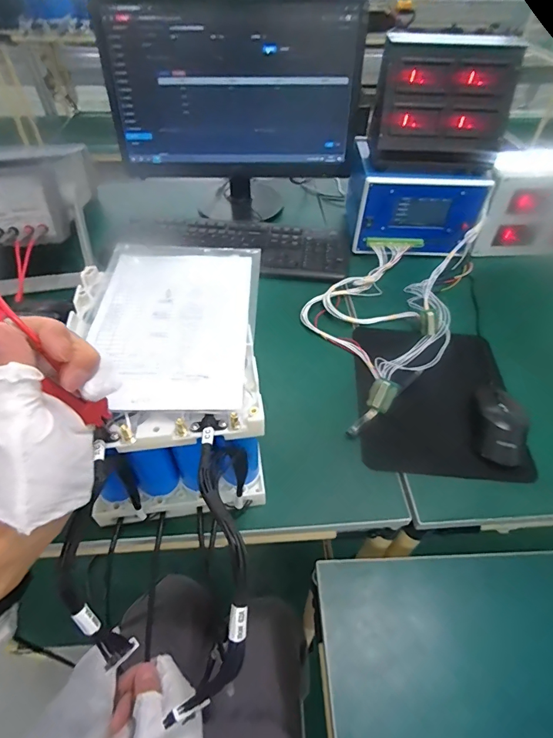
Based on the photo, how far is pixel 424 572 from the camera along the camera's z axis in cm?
48.1

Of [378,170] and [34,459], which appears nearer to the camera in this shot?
[34,459]

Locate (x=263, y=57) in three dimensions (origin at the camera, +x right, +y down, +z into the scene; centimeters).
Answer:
(-2.2, -51.4, 66.4)

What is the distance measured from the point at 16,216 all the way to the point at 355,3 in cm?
60.6

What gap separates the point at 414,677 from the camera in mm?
427

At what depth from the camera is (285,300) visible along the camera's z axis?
63.4cm

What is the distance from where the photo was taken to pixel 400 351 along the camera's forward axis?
1.961 feet

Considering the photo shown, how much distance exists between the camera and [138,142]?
74.3cm

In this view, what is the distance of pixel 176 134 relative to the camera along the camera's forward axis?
29.18 inches

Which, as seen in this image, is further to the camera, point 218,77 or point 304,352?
point 218,77

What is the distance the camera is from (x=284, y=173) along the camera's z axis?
0.791m

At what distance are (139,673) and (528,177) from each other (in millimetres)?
836

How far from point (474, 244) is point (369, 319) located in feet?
0.899

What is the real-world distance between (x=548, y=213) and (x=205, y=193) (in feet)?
2.161

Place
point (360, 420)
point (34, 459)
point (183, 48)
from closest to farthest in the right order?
point (34, 459) < point (360, 420) < point (183, 48)

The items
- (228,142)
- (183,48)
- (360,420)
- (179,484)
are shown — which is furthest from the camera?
(228,142)

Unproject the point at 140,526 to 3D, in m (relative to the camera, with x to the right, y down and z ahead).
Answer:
(-0.142, 0.164, 0.427)

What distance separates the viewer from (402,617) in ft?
1.502

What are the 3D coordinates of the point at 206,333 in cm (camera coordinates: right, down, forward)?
(-6.6, -3.4, 38.5)

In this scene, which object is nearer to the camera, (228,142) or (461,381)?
(461,381)

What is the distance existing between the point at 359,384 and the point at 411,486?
160mm

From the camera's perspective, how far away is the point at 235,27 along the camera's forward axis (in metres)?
0.637

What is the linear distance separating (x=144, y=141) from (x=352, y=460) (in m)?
0.676
